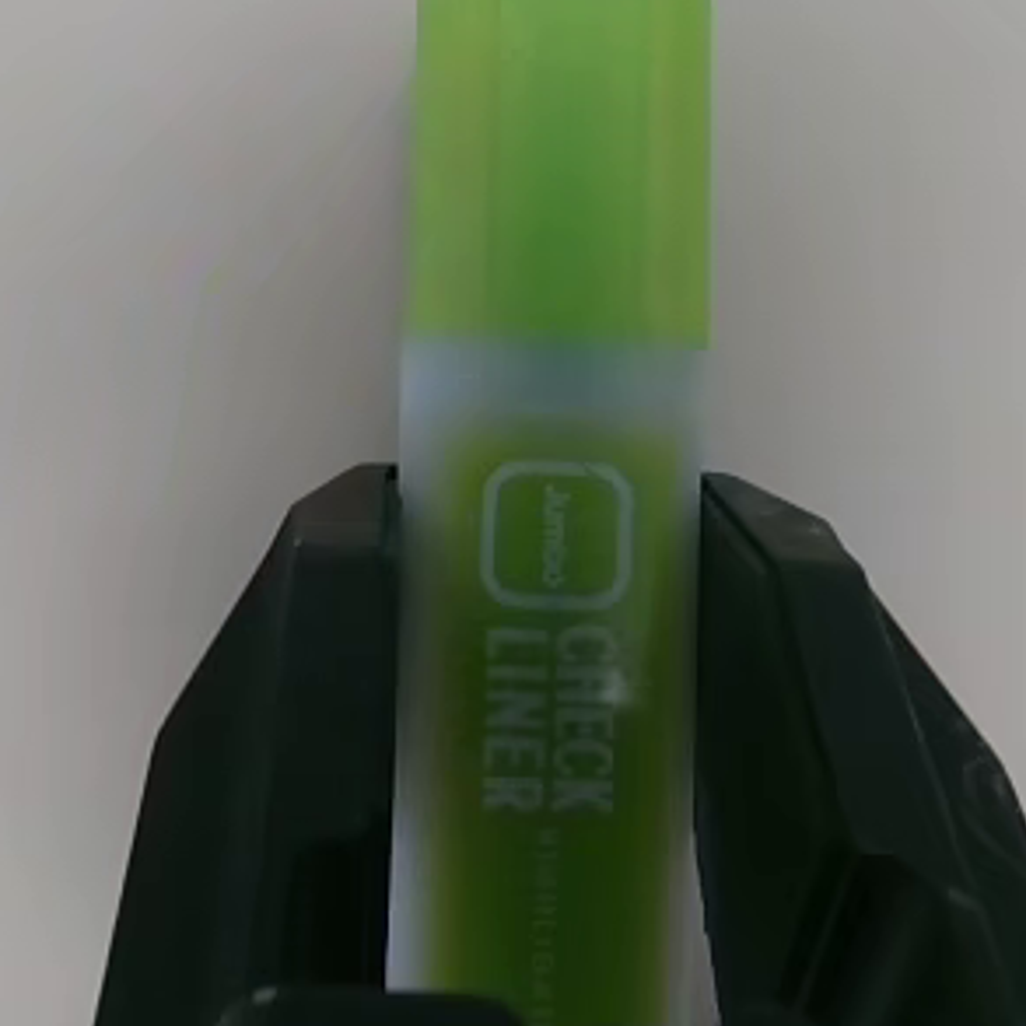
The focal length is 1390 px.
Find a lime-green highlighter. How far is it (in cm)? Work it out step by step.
Position in the image: (558, 295)
Edge pixels: (405, 499), (696, 506)
Size in pixels = sqrt((696 - 405)^2 + (506 - 499)^2) = 291 px
Physical size ≈ 2.2 cm
Depth = focal length * physical size / size in pixels = 1390 * 2.2 / 291 = 10.5 cm
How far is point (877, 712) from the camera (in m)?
0.086
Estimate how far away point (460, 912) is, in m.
0.104
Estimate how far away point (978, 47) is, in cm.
14.2
